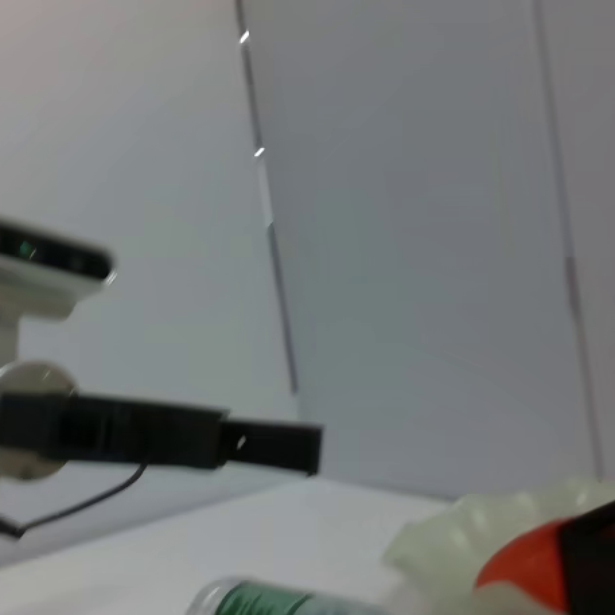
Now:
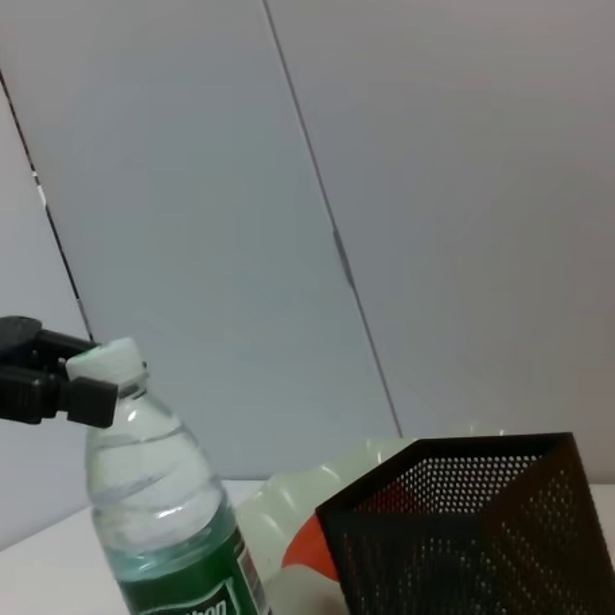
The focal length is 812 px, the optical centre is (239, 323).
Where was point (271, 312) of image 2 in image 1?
[477, 333]
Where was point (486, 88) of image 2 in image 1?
out of view
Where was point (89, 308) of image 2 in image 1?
[286, 302]
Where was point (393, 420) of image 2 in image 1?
[596, 463]
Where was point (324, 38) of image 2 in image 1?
[589, 65]
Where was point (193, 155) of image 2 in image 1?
[422, 167]
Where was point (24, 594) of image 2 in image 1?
[200, 558]
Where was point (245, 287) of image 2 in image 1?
[454, 303]
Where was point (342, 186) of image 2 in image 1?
[582, 216]
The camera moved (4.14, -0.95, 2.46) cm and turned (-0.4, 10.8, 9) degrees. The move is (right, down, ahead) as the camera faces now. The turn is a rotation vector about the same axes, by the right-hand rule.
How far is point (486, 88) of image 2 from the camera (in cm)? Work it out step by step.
In image 1: out of view, so can't triangulate
Depth by eye ≈ 51.8 cm
